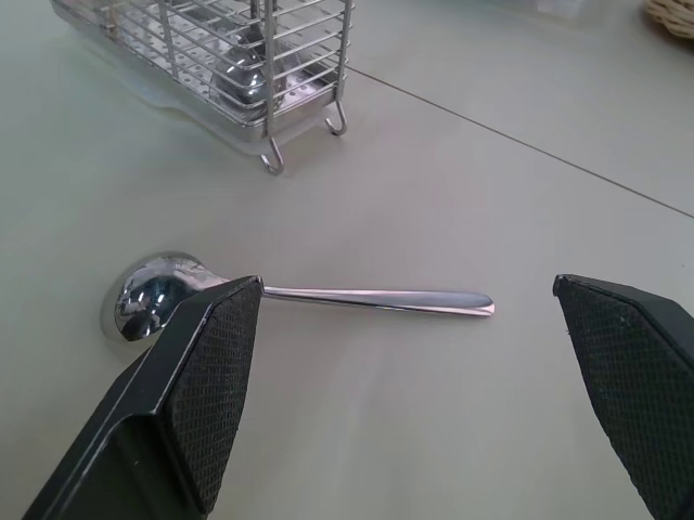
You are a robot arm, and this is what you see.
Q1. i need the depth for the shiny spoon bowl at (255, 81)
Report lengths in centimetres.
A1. 22.6 cm

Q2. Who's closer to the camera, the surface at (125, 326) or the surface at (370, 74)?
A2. the surface at (125, 326)

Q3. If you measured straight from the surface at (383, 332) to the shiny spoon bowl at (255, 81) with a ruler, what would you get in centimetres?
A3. 14.7 cm

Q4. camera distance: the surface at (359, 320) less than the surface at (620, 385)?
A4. no

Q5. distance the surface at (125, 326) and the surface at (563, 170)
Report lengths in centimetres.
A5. 26.4 cm

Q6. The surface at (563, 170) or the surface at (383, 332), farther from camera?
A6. the surface at (563, 170)

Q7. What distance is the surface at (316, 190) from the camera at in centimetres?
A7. 23.7 cm

